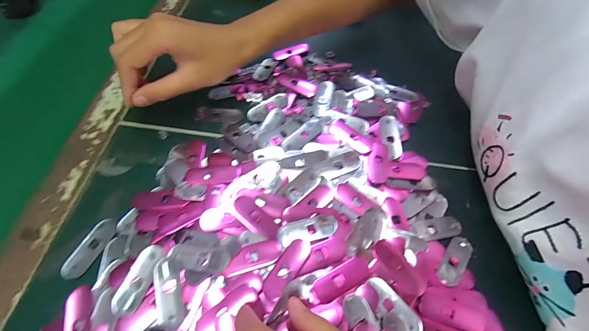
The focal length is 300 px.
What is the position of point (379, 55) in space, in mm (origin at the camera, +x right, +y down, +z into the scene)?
(128, -166, 452)

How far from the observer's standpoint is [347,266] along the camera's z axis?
243mm

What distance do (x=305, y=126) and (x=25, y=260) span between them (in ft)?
0.871

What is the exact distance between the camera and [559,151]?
0.682 feet

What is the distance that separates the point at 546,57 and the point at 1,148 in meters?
0.554

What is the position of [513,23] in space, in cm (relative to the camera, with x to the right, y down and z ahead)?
(17.3, -11.2, 23.5)

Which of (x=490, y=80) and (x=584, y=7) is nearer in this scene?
(x=584, y=7)

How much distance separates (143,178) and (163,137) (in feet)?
0.170

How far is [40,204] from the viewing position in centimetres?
27.2

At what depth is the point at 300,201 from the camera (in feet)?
0.893

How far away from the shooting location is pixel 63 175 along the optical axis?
0.946 ft

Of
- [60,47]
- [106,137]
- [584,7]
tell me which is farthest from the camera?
[60,47]

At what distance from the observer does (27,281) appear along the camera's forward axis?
0.779ft

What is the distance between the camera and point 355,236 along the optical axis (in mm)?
259

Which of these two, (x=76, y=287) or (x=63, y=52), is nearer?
(x=76, y=287)

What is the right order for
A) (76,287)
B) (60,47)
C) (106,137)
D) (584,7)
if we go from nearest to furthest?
(584,7) → (76,287) → (106,137) → (60,47)

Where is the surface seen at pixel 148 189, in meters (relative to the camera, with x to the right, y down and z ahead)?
(-0.133, 0.021, 0.277)

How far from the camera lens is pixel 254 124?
1.059 ft

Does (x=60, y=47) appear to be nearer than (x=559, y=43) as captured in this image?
No

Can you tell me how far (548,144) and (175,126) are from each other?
1.063 feet

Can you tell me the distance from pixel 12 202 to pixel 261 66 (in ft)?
1.130

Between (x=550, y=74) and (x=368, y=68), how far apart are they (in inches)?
10.83

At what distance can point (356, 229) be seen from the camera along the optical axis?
0.855 ft
